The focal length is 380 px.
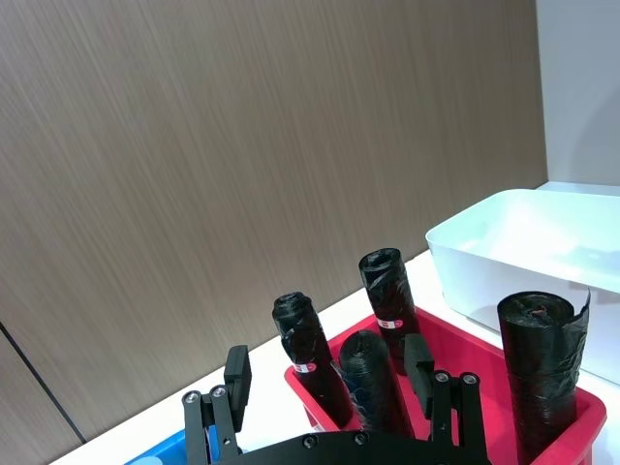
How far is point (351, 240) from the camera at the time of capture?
0.651m

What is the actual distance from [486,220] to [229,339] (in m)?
0.433

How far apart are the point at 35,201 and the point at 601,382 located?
64.0 cm

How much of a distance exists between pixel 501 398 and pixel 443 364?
7.4 centimetres

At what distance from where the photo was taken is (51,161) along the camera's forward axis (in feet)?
1.442

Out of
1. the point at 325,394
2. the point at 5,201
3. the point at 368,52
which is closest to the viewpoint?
the point at 325,394

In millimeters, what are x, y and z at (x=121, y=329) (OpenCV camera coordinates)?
(-253, 136, 505)

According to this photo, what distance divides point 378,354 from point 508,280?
0.224 meters

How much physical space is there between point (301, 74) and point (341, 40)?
8.7cm

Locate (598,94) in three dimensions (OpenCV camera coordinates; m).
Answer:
(0.540, -0.251, 0.713)

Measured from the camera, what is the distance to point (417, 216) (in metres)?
0.710

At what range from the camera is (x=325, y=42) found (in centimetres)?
56.7

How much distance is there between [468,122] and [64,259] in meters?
0.701

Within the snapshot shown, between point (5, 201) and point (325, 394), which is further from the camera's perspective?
point (5, 201)

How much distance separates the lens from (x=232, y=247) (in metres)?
0.557

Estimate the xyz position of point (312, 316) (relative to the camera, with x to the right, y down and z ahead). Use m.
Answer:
(0.001, 0.087, 0.373)

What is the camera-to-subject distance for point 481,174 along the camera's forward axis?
77.0 cm

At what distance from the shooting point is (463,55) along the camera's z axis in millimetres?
693

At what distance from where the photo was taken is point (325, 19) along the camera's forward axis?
560mm

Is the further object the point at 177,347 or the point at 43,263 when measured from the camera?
the point at 177,347

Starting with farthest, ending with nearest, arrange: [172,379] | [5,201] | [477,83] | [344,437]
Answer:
[477,83] > [172,379] > [5,201] > [344,437]

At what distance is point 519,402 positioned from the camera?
0.275 metres
